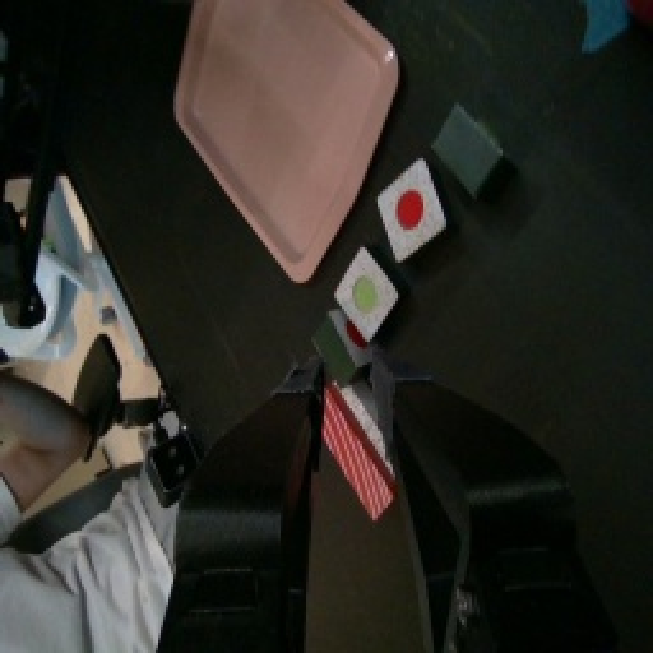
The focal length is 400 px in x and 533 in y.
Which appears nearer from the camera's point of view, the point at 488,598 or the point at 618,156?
the point at 488,598

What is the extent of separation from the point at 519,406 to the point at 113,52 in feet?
1.845

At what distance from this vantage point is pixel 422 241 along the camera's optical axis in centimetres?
25.4

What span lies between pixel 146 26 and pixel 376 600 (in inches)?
20.26

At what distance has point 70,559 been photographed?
527 millimetres

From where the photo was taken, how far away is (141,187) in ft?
1.608

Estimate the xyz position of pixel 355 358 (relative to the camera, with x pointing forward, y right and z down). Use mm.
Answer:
(277, 19, 18)

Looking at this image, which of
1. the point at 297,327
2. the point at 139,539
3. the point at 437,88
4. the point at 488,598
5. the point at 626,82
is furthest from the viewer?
the point at 139,539

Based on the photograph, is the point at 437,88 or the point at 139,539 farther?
the point at 139,539

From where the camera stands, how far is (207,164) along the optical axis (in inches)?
15.44

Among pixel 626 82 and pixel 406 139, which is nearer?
pixel 626 82

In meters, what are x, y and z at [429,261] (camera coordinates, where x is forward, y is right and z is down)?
(0.276, 0.070, -0.033)

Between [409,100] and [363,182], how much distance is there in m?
0.053

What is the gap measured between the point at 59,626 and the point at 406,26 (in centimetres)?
61.3

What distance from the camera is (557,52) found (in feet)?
0.734

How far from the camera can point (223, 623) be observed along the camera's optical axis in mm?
65

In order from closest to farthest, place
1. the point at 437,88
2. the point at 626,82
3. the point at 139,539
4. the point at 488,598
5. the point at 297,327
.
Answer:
the point at 488,598
the point at 626,82
the point at 437,88
the point at 297,327
the point at 139,539

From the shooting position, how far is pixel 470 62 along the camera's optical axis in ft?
0.825

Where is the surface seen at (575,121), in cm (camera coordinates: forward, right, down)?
(22.1, 13.7, -8.5)

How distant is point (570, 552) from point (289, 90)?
32.9cm

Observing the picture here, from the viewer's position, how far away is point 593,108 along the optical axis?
215 millimetres

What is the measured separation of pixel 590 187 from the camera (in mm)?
218

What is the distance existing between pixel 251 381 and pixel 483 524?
13.29 inches
